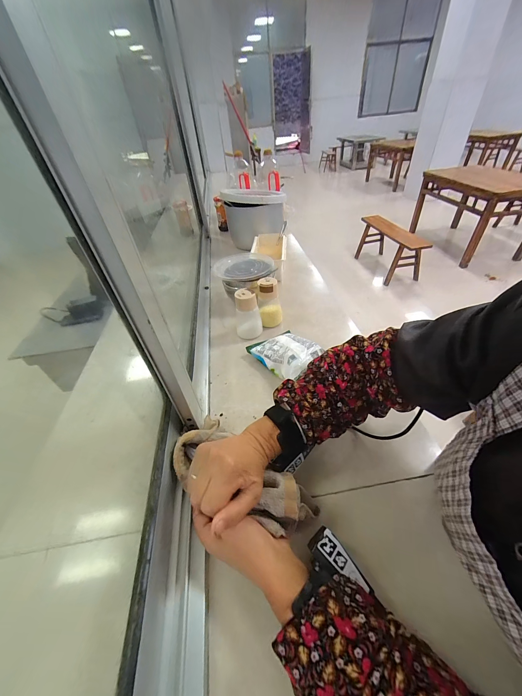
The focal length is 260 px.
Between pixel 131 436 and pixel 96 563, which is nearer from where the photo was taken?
pixel 96 563

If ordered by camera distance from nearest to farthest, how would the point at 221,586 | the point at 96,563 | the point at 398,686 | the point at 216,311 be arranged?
the point at 398,686 < the point at 221,586 < the point at 96,563 < the point at 216,311

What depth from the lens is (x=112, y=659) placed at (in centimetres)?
27.3

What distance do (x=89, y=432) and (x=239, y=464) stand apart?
1.139 ft

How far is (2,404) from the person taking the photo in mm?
1291

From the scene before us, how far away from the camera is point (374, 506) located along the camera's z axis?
13.53 inches

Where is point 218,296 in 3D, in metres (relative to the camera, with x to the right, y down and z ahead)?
(-0.122, -0.150, 0.773)

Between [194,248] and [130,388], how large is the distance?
74.3 cm

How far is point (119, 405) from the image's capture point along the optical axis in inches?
19.91

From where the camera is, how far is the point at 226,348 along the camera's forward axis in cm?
60.9

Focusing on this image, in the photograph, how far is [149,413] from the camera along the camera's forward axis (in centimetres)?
48.9

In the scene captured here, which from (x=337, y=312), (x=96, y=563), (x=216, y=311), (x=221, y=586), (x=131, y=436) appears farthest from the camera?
(x=216, y=311)

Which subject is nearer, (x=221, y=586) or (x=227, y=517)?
(x=227, y=517)

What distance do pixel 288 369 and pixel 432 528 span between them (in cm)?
29.5

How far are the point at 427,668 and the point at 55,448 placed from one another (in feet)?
1.824

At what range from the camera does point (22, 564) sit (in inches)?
12.96

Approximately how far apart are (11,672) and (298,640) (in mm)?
296

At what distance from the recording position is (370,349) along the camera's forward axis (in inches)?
13.02

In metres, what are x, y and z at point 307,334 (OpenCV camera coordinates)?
(0.110, -0.032, 0.613)

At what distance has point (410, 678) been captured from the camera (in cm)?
19.4

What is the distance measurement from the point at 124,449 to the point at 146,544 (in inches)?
8.46

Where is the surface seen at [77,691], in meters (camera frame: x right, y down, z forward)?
(-0.179, 0.334, 0.254)

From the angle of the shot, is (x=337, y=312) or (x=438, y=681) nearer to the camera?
(x=438, y=681)
